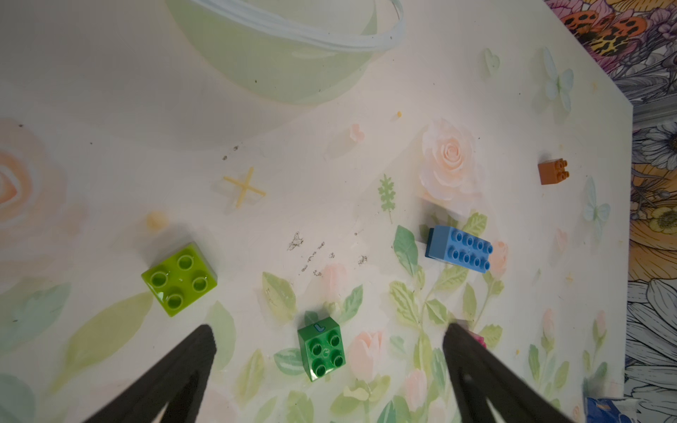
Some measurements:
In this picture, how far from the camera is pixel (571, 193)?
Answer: 42.1 centimeters
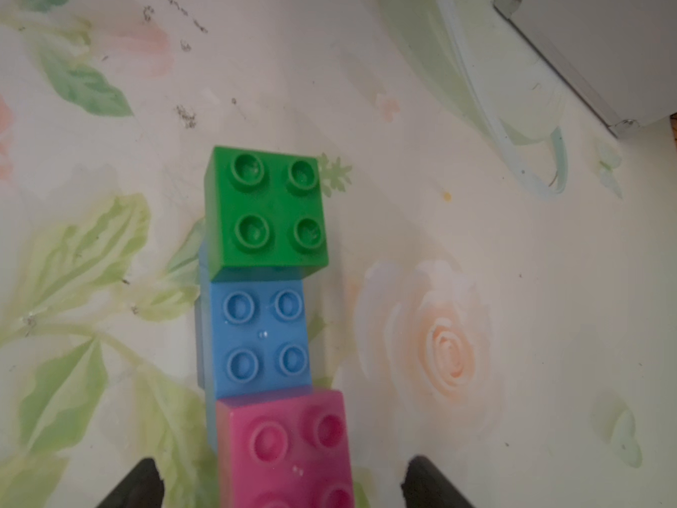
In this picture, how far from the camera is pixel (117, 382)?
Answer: 11.1 centimeters
